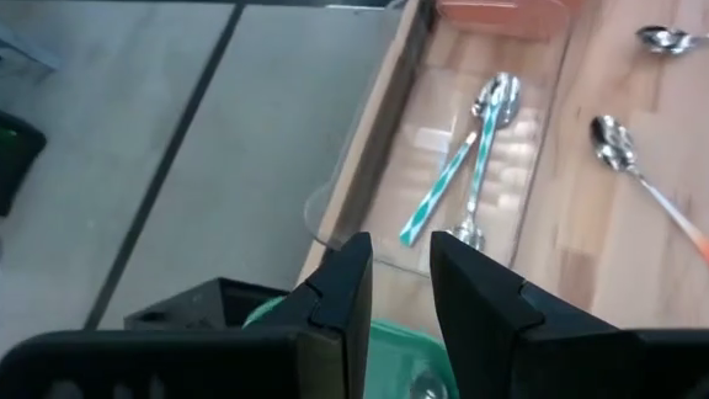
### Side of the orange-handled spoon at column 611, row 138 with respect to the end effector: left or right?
right

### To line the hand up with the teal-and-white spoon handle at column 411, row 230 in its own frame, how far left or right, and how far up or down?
right by 36 millimeters, down by 128 millimeters

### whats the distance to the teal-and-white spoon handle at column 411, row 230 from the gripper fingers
about 295 millimeters

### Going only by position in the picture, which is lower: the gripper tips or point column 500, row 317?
point column 500, row 317

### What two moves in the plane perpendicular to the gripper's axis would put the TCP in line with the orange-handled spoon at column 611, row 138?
right by 211 millimeters, down by 30 millimeters

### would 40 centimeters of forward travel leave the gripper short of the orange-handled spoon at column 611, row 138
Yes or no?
no

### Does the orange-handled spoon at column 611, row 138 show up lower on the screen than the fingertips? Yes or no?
no

